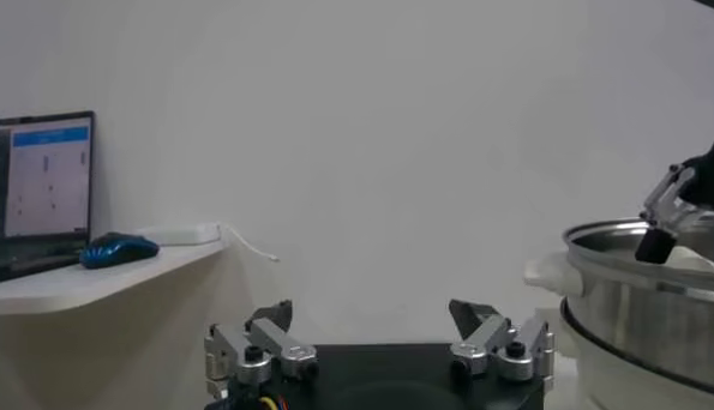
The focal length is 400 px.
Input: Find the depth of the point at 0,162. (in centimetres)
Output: Approximately 76 centimetres.
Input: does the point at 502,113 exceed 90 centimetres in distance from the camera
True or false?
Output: False.
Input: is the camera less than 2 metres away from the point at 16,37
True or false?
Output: True.
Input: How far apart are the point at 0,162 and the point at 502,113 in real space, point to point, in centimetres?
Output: Approximately 94 centimetres.
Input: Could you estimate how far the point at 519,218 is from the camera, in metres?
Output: Approximately 0.65 metres.
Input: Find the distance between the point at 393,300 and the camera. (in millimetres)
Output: Approximately 684 millimetres.
